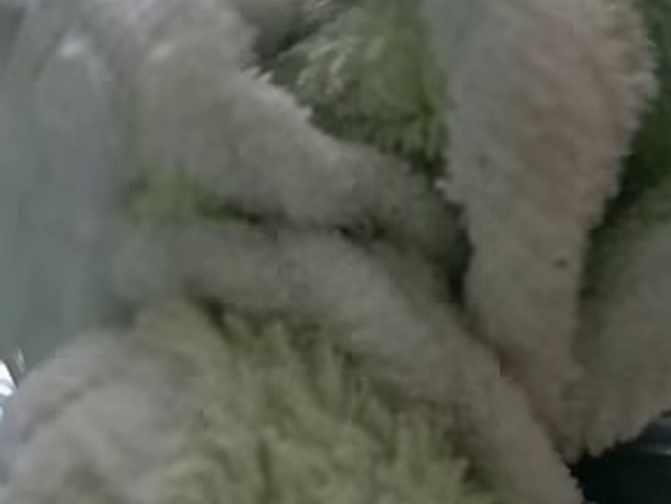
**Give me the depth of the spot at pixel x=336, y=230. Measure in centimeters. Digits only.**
6.0

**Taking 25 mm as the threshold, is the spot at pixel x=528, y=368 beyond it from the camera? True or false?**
True.

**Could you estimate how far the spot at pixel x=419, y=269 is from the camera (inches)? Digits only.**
2.4

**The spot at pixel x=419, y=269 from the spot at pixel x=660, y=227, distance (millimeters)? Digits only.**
17

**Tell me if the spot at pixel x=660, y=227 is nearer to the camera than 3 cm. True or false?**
False.

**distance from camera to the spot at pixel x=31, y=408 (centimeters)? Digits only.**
6.5

